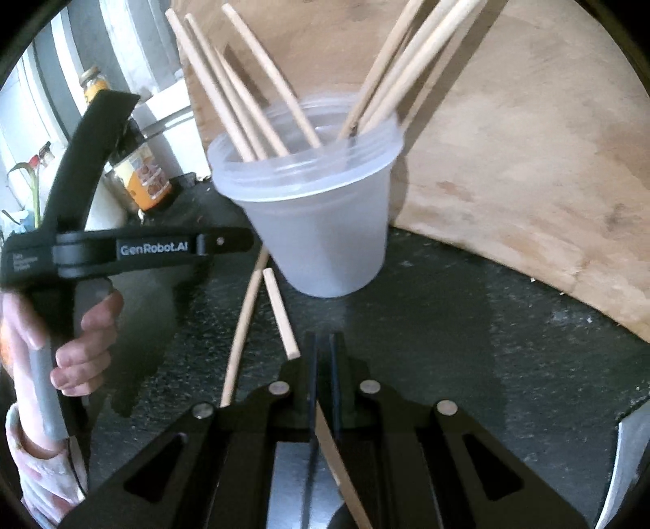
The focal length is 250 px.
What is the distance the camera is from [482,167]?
11.3 centimetres

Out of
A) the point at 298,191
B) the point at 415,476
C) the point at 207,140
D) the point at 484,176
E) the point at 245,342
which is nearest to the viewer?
the point at 415,476

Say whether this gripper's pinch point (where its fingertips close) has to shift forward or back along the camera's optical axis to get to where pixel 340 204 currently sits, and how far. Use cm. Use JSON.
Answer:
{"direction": "back", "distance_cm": 3.1}

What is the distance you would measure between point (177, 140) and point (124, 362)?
28.1cm

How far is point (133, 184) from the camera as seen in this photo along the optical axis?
0.24 meters

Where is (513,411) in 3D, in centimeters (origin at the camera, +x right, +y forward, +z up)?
(10.9, 9.6, -7.8)

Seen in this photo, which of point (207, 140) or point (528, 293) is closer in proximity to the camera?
point (528, 293)

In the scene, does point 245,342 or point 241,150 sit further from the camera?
point 245,342

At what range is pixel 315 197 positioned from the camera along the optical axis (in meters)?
0.09

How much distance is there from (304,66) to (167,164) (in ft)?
0.92

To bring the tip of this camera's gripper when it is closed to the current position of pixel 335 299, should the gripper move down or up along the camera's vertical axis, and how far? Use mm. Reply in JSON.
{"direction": "up", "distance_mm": 20}

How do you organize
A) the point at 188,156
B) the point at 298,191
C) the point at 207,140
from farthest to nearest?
the point at 188,156, the point at 207,140, the point at 298,191

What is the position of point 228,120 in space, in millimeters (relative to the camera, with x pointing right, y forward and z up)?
(-54, 113, 87)

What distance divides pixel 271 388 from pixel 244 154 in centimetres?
11.6

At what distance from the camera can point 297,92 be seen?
0.14 meters

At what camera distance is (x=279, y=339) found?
0.498 feet

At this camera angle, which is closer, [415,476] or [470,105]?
[415,476]

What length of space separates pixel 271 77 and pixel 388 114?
96mm

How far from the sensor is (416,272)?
16.2 centimetres

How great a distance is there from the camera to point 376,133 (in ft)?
0.27

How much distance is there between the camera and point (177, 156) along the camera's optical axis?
28.3cm

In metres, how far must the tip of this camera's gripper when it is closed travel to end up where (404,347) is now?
0.05

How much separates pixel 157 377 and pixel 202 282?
0.09 meters

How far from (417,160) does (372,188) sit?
2.46 inches

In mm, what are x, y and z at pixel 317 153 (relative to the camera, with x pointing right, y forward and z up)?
(-2, 78, 42)

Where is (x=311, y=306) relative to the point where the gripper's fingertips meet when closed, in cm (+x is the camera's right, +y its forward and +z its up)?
(-0.9, 3.3, 1.6)

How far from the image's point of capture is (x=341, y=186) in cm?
8.7
